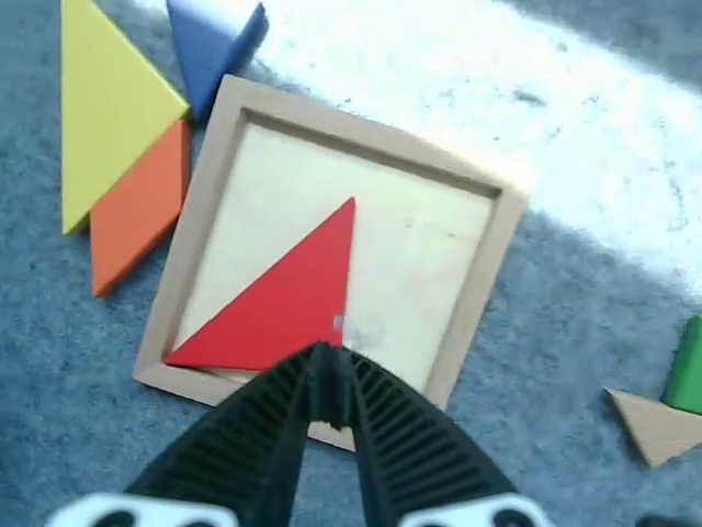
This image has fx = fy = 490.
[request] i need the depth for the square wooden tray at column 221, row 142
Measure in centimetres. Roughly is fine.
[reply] Around 19 centimetres
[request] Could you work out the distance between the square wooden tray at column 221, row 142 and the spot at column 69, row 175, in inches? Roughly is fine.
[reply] Around 2 inches
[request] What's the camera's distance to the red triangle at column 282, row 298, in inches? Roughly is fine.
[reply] Around 8 inches
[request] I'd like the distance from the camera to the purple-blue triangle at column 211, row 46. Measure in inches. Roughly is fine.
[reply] Around 7 inches
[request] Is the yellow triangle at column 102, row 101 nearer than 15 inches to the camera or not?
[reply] Yes
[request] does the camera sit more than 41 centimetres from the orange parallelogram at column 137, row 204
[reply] No
